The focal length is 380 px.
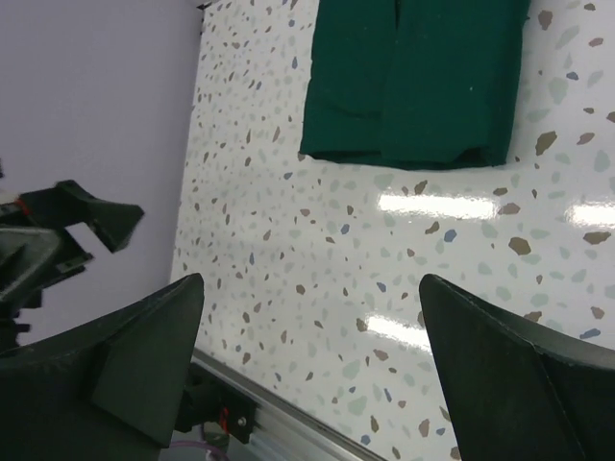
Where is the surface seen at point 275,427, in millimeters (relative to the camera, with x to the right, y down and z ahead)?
(-61, 290, 569)

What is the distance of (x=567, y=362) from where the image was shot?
0.06 m

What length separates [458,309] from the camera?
0.11 meters

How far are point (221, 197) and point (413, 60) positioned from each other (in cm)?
43.9

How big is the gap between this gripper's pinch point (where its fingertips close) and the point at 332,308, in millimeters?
378

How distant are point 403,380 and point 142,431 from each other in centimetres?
39.1

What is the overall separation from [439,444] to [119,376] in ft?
1.36

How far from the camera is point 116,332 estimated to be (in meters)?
0.09

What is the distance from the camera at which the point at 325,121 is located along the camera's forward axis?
1.582 ft

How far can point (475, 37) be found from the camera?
1.154 ft

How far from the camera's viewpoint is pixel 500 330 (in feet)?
0.29

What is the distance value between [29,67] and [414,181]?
68.2cm

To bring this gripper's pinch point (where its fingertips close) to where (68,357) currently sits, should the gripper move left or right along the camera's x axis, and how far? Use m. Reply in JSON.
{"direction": "left", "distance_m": 0.044}

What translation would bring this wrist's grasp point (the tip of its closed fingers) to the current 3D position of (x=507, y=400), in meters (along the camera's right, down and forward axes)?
(0.044, 0.018, -0.066)

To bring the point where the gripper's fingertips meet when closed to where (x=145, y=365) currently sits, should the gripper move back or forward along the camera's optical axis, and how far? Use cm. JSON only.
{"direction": "back", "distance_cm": 5.2}

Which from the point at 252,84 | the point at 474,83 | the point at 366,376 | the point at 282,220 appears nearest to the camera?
the point at 474,83

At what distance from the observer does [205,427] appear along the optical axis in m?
0.69

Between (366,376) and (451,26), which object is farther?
(366,376)

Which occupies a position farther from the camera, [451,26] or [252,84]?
[252,84]

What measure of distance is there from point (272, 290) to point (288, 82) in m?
0.34

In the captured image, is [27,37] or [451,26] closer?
[451,26]

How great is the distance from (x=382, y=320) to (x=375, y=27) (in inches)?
13.72

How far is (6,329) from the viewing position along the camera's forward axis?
38.1 centimetres

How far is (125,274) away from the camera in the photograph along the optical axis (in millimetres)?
812

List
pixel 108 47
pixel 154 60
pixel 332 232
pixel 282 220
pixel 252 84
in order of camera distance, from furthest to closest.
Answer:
pixel 154 60 > pixel 108 47 > pixel 252 84 > pixel 282 220 > pixel 332 232

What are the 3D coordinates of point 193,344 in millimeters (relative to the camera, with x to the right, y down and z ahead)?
(-44, 39, 135)

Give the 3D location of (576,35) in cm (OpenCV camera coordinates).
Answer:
(24.3, -18.8, 34.8)
